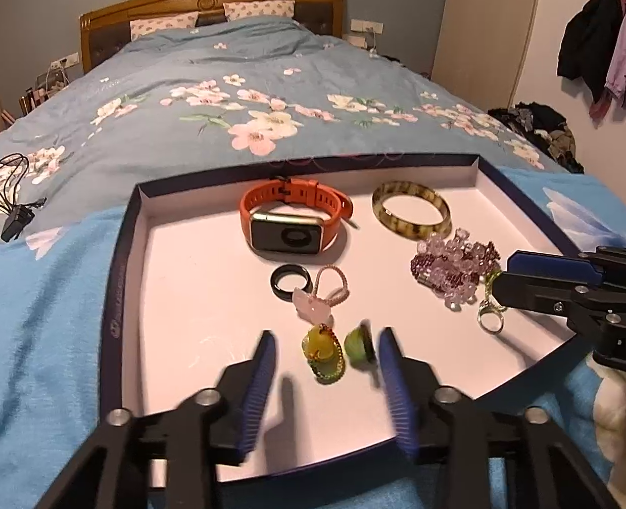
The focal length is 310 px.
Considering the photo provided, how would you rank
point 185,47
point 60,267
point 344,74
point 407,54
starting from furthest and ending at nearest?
point 407,54 → point 185,47 → point 344,74 → point 60,267

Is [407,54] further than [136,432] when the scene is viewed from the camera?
Yes

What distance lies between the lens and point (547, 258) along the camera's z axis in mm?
140

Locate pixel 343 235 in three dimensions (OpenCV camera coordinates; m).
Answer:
(0.020, -0.013, 0.206)

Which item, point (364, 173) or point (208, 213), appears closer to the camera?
point (208, 213)

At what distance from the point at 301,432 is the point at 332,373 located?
3.1 cm

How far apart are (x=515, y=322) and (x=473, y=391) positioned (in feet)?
0.200

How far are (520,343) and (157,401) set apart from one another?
7.80 inches

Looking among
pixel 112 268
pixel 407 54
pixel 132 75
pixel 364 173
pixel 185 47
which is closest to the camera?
pixel 112 268

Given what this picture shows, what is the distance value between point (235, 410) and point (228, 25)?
6.409 feet

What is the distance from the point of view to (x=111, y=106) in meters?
0.566

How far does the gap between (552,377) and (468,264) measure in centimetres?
9.2

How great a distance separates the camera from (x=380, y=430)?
0.118 metres

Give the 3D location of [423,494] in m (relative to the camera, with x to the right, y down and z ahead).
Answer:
(0.045, 0.101, 0.096)

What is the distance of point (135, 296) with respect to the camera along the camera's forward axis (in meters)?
0.153

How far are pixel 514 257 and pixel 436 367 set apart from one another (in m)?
0.081

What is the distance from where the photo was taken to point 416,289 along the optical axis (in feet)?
0.578

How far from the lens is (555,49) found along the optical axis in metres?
1.030

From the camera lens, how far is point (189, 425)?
0.207 feet

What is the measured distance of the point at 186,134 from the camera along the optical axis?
1.315 ft

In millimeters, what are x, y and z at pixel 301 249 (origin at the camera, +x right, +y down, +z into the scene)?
(-7, -3, 185)

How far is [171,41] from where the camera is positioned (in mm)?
1266

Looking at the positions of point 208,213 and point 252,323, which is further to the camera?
point 208,213
